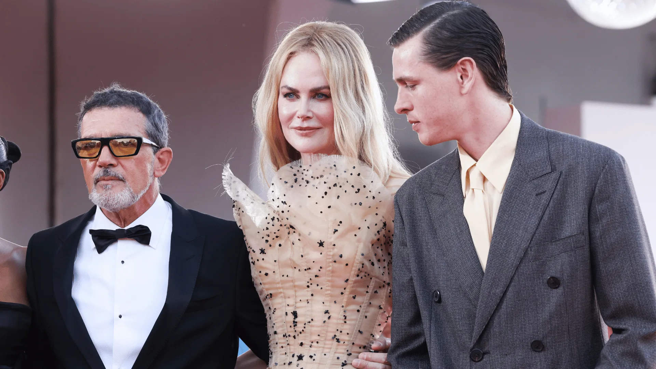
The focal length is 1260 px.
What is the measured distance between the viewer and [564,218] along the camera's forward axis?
3.42m

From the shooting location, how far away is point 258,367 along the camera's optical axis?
480cm

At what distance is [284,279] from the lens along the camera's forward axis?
14.1ft

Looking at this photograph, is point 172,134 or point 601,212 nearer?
point 601,212

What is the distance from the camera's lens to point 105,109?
4.75 meters

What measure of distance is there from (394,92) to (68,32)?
280 centimetres

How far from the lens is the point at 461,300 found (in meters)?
3.62

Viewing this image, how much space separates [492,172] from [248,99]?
535 cm

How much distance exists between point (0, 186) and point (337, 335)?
4.66ft

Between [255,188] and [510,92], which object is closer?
[510,92]

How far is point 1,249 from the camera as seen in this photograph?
4.69 m

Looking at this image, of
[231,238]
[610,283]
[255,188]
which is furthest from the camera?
[255,188]

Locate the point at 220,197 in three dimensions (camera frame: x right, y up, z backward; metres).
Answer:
(-0.75, -0.09, -8.85)

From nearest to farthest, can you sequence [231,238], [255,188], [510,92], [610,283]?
[610,283] → [510,92] → [231,238] → [255,188]

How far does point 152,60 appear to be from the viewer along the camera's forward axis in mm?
8477

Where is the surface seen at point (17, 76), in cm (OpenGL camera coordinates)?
(-190, 67, -775)

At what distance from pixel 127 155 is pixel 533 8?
20.7 feet

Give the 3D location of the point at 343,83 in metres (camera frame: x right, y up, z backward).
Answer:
(0.06, 0.38, -4.78)

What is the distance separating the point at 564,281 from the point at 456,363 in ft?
1.55

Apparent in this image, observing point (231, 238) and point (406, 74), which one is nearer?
point (406, 74)

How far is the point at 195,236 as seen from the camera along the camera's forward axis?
15.4 ft

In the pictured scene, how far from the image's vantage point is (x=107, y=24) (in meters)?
8.23

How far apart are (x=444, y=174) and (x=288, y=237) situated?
0.66 m
